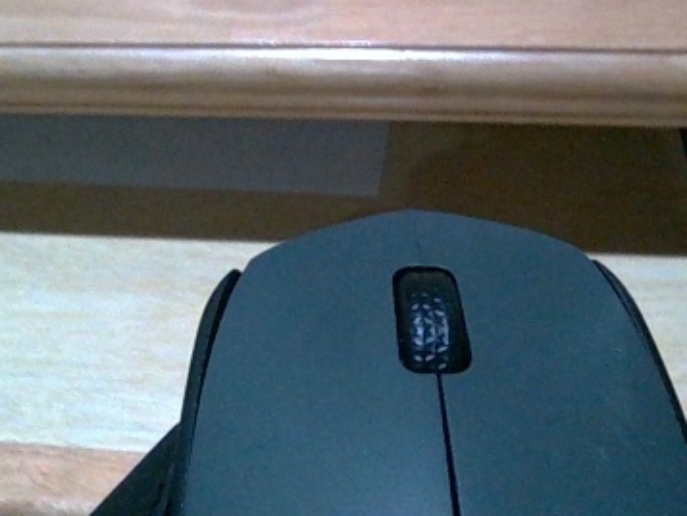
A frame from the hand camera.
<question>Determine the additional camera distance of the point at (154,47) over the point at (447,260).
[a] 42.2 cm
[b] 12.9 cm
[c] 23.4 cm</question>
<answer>b</answer>
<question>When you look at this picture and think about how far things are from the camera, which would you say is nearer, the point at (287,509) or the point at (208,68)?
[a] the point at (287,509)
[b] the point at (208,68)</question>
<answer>a</answer>
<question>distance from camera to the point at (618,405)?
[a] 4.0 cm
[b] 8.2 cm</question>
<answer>b</answer>
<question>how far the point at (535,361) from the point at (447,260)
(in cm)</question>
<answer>1.9 cm</answer>
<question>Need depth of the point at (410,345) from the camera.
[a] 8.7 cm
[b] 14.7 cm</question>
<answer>a</answer>
